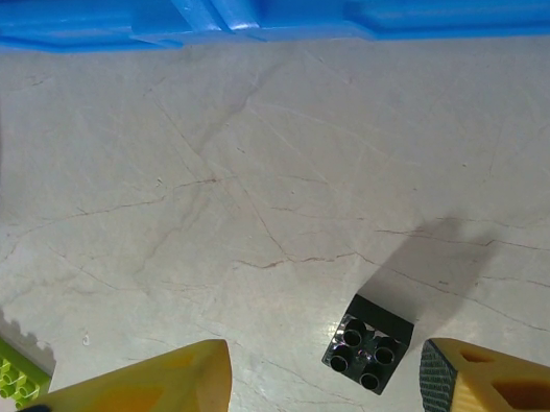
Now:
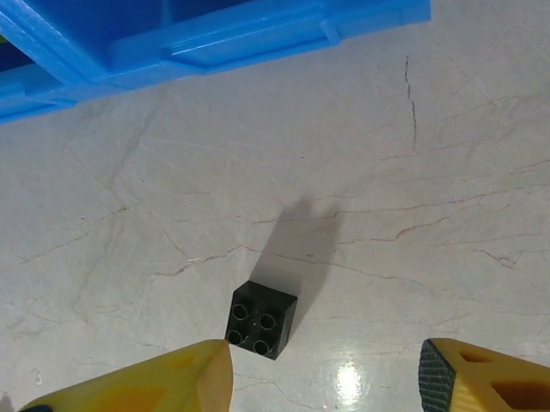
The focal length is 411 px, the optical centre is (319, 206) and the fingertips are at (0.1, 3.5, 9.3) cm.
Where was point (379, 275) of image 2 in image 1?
[526, 324]
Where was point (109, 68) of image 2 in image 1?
[262, 17]
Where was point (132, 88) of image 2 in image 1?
[265, 39]
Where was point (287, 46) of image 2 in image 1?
[506, 24]
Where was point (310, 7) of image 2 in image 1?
out of view
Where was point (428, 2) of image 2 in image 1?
out of view
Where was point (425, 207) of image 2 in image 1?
out of view
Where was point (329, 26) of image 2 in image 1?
out of view
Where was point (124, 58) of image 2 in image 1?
[285, 7]
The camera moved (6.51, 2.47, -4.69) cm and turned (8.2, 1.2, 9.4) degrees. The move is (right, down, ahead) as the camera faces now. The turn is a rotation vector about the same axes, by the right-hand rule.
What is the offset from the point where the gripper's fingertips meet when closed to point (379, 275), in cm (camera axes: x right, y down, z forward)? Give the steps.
In image 1: (526, 324)
Lens distortion: small
Corrected for the turn = (526, 324) rotated by (-8.2, -1.2, -9.4) degrees = (547, 352)
Parallax in x = 547 − 379 = 168 px
Pixels from centre = 547 − 319 = 228 px
Depth = (focal length × move right − pixels from centre × move ahead) ÷ parallax = (411 × 6.51 − 228 × (-4.69)) ÷ 168 = (2675.61 − (-1069.32)) ÷ 168 = 3744.93 ÷ 168 = 22.3 cm
Right of the camera = (x − centre x) × depth ÷ focal length = (379 − 319) × 22.3 ÷ 411 = 3.3 cm
Down from the camera = (y − centre y) × depth ÷ focal length = (275 − 206) × 22.3 ÷ 411 = 3.7 cm
Offset = (right, down, depth) − fingertips = (3.3, 3.7, 22.3) − (0.1, 3.5, 9.3) = (3.2, 0.2, 13.0) cm
If I closed now, would that point be between the fingertips? no
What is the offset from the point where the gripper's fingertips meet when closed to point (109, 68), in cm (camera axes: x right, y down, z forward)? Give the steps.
In image 1: (262, 17)
Lens distortion: small
Corrected for the turn = (262, 17) rotated by (-8.2, -1.2, -9.4) degrees = (232, 95)
Parallax in x = 232 − 109 = 123 px
Pixels from centre = 232 − 319 = -87 px
Depth = (focal length × move right − pixels from centre × move ahead) ÷ parallax = (411 × 6.51 − (-87) × (-4.69)) ÷ 123 = (2675.61 − 408.03) ÷ 123 = 2267.58 ÷ 123 = 18.4 cm
Right of the camera ≈ -9.5 cm
Down from the camera ≈ -6.3 cm
Offset = (right, down, depth) − fingertips = (-9.5, -6.3, 18.4) − (0.1, 3.5, 9.3) = (-9.6, -9.8, 9.1) cm
If I closed now, would that point be between the fingertips? no
